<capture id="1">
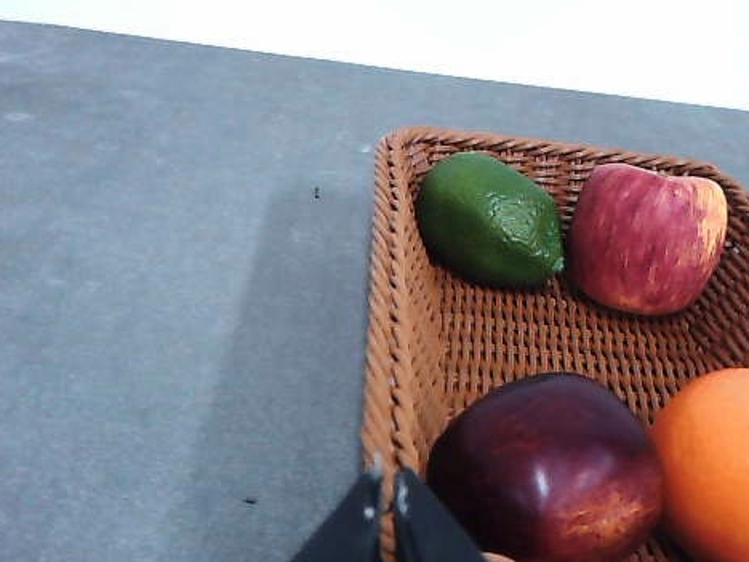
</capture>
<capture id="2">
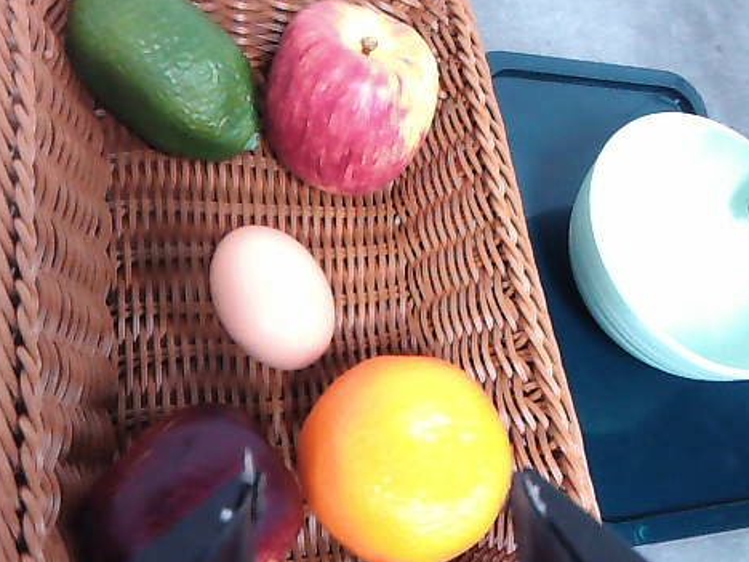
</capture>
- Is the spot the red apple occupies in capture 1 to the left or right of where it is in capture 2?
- Right
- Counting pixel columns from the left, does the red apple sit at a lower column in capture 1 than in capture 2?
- No
